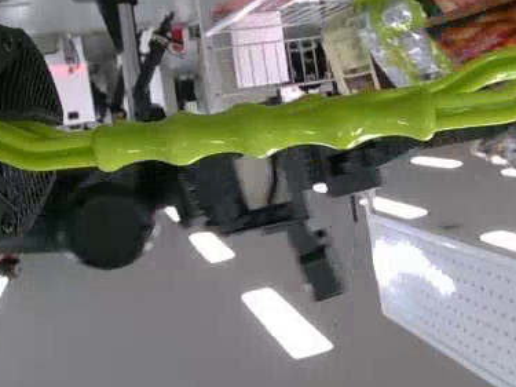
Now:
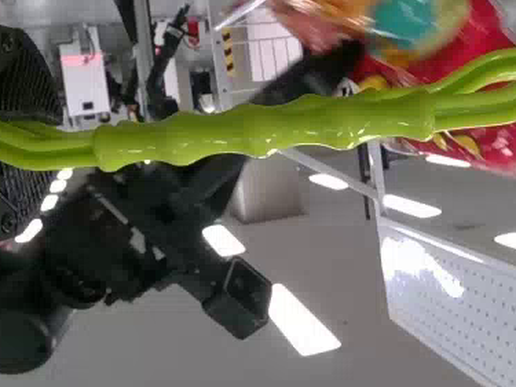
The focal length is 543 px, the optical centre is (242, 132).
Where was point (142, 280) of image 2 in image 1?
moved
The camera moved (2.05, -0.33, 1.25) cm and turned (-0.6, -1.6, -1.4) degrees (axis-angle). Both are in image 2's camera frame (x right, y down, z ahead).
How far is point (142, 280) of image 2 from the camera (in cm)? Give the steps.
Same point in image 1: it moved, so can't triangulate
Estimated depth ≈ 38.5 cm
